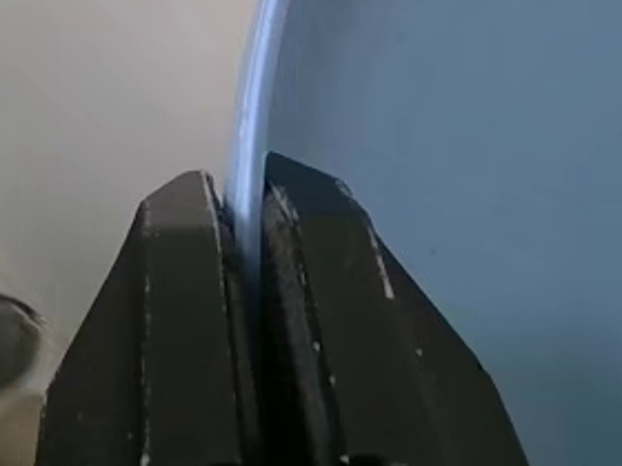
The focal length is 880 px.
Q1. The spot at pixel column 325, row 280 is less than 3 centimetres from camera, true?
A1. No

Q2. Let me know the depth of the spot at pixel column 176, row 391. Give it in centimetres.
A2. 6.5 centimetres

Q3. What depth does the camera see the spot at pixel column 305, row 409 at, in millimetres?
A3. 68 millimetres

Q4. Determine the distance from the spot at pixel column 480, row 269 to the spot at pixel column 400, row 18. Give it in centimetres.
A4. 3.9 centimetres

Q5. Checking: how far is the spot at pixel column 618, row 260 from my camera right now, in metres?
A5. 0.154 metres

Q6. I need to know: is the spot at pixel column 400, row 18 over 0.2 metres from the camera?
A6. No

